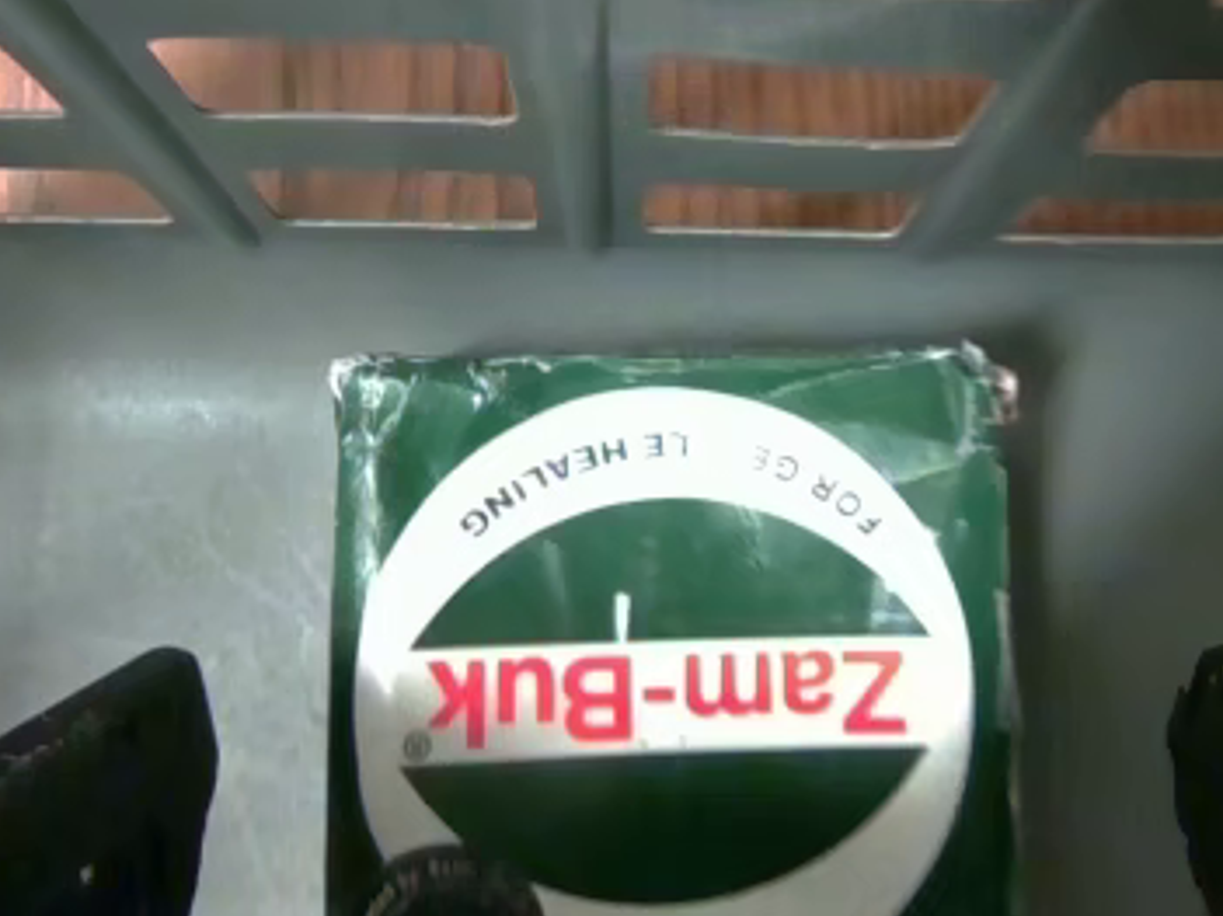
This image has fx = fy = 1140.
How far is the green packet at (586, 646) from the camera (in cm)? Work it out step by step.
True size ≈ 6.0 cm
Edges: (336, 646), (1005, 646)
Size in the image = 1005 - 336 = 669 px
Distance from the camera = focal length * true size / size in the image = 1140 * 6.0 / 669 = 10.2 cm
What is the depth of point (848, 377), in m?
0.11
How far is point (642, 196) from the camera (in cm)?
10.8
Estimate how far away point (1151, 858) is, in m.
0.12
